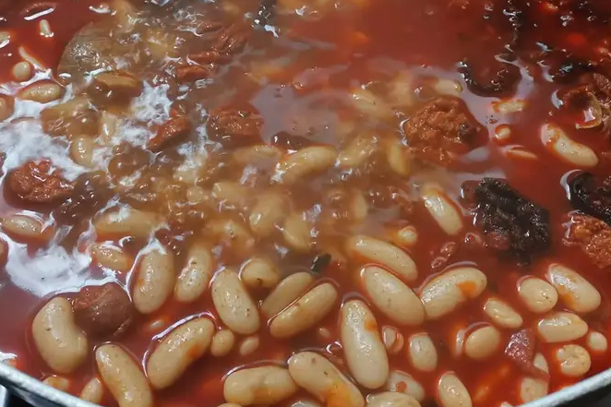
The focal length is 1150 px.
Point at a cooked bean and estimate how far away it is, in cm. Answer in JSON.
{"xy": [363, 344], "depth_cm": 30.9}
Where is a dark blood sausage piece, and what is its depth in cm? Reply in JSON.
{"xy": [510, 221], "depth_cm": 33.3}
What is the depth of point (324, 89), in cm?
36.8
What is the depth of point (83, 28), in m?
0.382
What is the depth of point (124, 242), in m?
0.330
